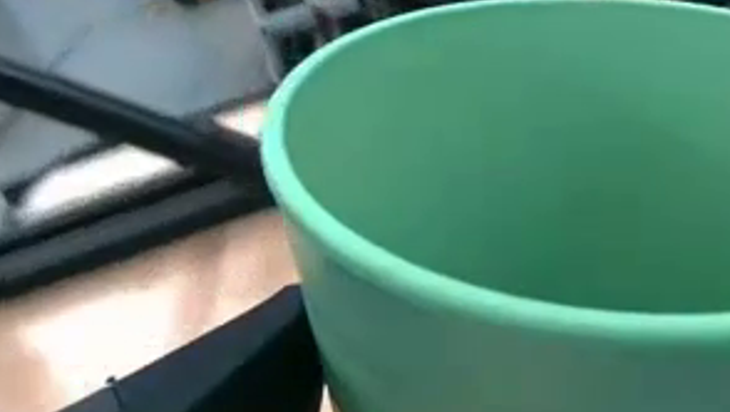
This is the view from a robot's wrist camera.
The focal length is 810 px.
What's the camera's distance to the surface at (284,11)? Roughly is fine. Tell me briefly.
The camera sees the surface at (284,11) at a depth of 208 centimeters.

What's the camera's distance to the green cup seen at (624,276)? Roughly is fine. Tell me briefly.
The camera sees the green cup seen at (624,276) at a depth of 14 centimeters.

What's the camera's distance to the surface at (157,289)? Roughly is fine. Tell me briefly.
The camera sees the surface at (157,289) at a depth of 50 centimeters.

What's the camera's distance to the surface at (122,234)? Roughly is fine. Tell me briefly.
The camera sees the surface at (122,234) at a depth of 55 centimeters.

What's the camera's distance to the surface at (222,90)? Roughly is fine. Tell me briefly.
The camera sees the surface at (222,90) at a depth of 310 centimeters.

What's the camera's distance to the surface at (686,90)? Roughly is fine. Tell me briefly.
The camera sees the surface at (686,90) at a depth of 13 centimeters.

